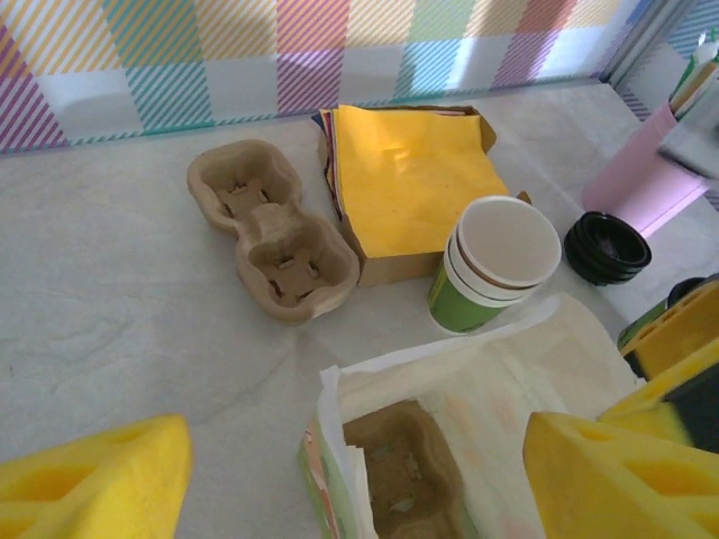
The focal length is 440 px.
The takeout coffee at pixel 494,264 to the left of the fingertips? no
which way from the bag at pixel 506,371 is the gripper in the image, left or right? left
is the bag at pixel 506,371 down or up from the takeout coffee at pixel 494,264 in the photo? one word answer down
